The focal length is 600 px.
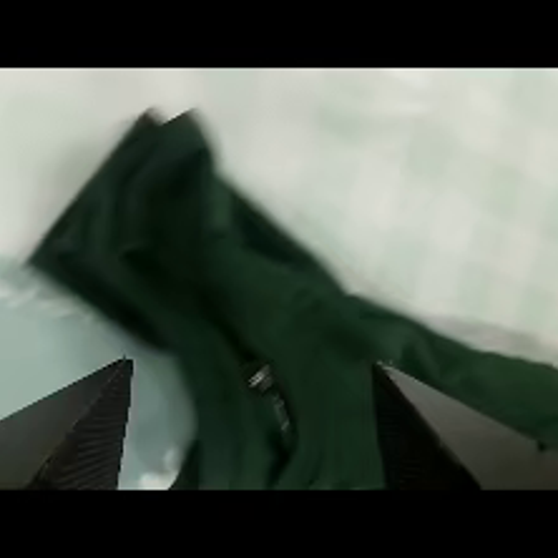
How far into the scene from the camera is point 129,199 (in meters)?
0.291

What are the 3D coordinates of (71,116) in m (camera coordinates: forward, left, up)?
(0.272, 0.094, 0.074)

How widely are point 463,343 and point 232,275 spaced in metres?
0.210

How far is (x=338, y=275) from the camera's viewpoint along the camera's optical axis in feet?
1.218

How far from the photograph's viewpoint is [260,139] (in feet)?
1.076

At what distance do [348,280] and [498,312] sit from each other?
0.509 ft

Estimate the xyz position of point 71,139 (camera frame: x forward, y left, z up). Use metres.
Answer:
(0.273, 0.094, 0.064)

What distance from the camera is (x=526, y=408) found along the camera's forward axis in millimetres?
441

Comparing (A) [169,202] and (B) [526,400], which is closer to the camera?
(A) [169,202]

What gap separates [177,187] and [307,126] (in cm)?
8.9

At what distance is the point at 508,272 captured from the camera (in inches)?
18.27

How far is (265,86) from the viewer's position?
0.325 m

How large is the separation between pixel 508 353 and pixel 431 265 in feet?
0.400

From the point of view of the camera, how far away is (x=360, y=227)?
0.376 m

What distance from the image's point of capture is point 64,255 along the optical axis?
27.7 centimetres

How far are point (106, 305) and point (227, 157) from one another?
0.326 ft

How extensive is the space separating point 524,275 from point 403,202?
145 millimetres

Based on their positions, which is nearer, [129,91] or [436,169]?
[129,91]

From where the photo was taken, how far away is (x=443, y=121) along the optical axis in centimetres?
40.2

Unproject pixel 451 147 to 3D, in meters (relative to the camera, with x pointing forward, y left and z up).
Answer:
(0.409, -0.115, 0.088)

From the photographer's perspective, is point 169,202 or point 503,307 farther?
point 503,307
